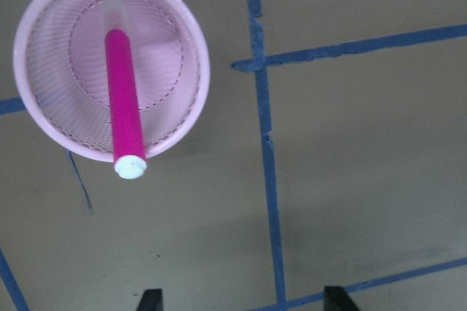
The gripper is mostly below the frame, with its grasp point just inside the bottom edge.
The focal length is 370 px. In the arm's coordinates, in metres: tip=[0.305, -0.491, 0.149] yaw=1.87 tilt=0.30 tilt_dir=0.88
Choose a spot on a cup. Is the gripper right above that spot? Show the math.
Cup: at (165, 77)
Where the gripper would land: (197, 175)
Gap right in the image ≈ -0.023 m
Gap up in the image ≈ 0.082 m
Image right, in the arm's axes = (cos(yaw), sin(yaw)) = (cos(1.87), sin(1.87)) = (-0.295, 0.956)
Image up, in the arm's axes = (-sin(yaw), cos(yaw)) = (-0.956, -0.295)
Move = gap right × image right + gap up × image up = -0.023 × (-0.295, 0.956) + 0.082 × (-0.956, -0.295) = (-0.072, -0.046) m
Goal = tip + move = (0.305, -0.491) + (-0.072, -0.046) = (0.233, -0.537) m
Distance to move = √((-0.072)² + (-0.046)²) = 0.085 m
Lined up (within 0.02 m)? 0.085 ≥ 0.02, so no
